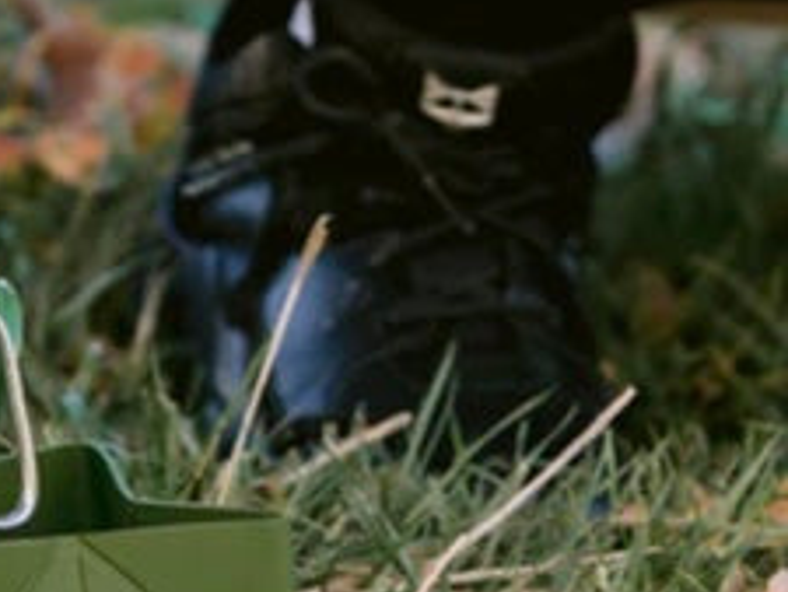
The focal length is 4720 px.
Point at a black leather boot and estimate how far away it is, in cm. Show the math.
Position in the image: (401, 225)
Edge pixels: (197, 92), (604, 383)
Span in the image = √((604 − 197)² + (383 − 92)²) = 500 px
Real span ≈ 13.7 cm
Depth = focal length × real span / span in the image = 4720 × 13.7 / 500 = 129.3 cm
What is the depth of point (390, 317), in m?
1.254
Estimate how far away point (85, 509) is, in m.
1.050
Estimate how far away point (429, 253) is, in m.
1.276
